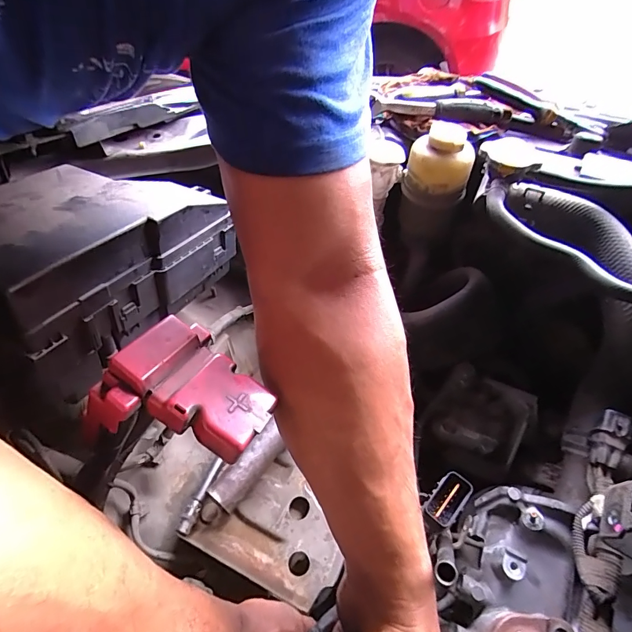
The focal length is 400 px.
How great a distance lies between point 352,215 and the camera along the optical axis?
9.39 inches

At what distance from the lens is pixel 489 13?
195.8 cm

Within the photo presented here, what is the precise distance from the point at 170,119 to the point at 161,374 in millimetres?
343

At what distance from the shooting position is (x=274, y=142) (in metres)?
0.21

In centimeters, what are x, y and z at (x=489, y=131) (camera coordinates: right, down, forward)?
(20.9, -22.2, 48.2)

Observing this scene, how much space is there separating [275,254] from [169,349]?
0.299 ft

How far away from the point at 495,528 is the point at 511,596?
0.160 ft

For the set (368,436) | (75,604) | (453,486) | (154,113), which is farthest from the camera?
(154,113)

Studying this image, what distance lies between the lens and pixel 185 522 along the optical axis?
0.38m

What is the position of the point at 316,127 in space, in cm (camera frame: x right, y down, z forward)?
(0.0, -9.7, 20.7)

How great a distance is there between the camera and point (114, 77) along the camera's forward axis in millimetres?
231

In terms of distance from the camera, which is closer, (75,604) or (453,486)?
(75,604)

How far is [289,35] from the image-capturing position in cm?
18.7

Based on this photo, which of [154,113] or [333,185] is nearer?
[333,185]

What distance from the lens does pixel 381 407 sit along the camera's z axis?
25.7 cm

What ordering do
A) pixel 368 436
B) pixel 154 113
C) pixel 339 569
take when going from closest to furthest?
pixel 368 436
pixel 339 569
pixel 154 113

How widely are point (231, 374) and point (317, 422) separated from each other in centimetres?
6.4

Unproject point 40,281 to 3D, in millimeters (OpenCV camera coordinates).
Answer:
(-173, -22, 251)

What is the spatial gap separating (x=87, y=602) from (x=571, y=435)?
43.8 centimetres

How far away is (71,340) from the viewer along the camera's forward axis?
283 mm

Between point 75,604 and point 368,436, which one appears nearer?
point 75,604

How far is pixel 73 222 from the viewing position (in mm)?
298

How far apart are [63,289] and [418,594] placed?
0.31 meters
